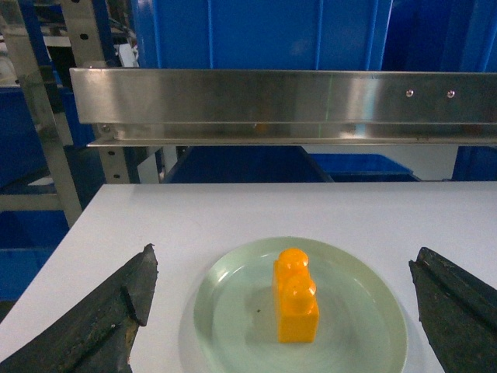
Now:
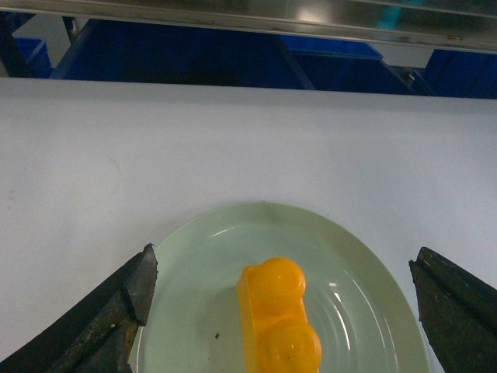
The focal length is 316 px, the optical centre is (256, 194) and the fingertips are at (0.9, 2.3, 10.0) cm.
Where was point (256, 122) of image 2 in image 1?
[289, 200]
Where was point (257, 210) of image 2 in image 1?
[286, 242]
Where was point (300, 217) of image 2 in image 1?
[315, 247]
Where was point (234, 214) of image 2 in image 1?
[271, 244]
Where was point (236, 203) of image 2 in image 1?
[272, 237]
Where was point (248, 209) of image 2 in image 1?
[279, 242]
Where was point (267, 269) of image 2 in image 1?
[284, 253]
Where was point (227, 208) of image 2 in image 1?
[265, 240]
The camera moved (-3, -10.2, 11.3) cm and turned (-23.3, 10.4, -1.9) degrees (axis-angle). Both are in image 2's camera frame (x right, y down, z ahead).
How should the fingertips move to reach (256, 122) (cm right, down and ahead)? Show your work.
In image 1: (289, 200)
Lens distortion: small
Without the rotation = (289, 200) rotated by (23.3, -10.4, 1.9) degrees = (233, 65)
Parallax in y = 65 - 122 = -57 px
Pixels from centre = 65 - 194 = -129 px
Depth = (focal length · move down - pixels from centre · move ahead) / parallax = (316 · (-10.2) - (-129) · 11.3) / (-57) = (-3223.2 - (-1457.7)) / (-57) = -1765.5 / (-57) = 31.0 cm
Right of the camera = (x - centre x) · depth / focal length = (256 - 256) · 31.0 / 316 = 0.0 cm
Down from the camera = (y - centre y) · depth / focal length = (122 - 194) · 31.0 / 316 = -7.1 cm
From the fingertips = (right, down, depth) - fingertips = (0.0, -7.1, 31.0) - (0.9, 2.3, 10.0) = (-0.9, -9.4, 21.0) cm
Is that point where the fingertips would close? no
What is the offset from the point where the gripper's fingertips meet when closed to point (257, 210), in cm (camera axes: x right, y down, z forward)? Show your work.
In image 1: (286, 242)
Lens distortion: small
Without the rotation = (286, 242) rotated by (23.3, -10.4, 1.9) degrees = (228, 111)
Parallax in y = 111 - 210 = -99 px
Pixels from centre = 111 - 194 = -83 px
Depth = (focal length · move down - pixels from centre · move ahead) / parallax = (316 · (-10.2) - (-83) · 11.3) / (-99) = (-3223.2 - (-937.9)) / (-99) = -2285.3 / (-99) = 23.1 cm
Right of the camera = (x - centre x) · depth / focal length = (257 - 256) · 23.1 / 316 = 0.1 cm
Down from the camera = (y - centre y) · depth / focal length = (210 - 194) · 23.1 / 316 = 1.2 cm
From the fingertips = (right, down, depth) - fingertips = (0.1, 1.2, 23.1) - (0.9, 2.3, 10.0) = (-0.8, -1.1, 13.1) cm
Is that point where the fingertips would close? no
